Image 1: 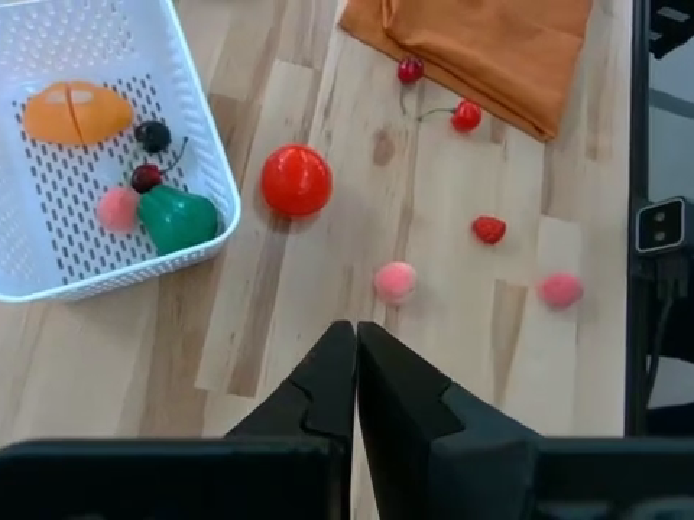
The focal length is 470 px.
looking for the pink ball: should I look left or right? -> left
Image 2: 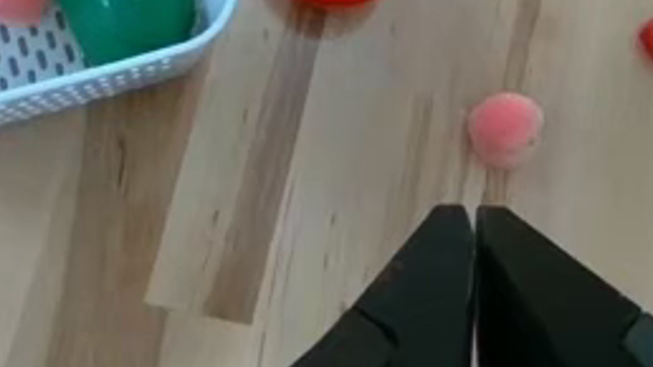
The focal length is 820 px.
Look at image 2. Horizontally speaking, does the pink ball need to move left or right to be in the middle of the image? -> left
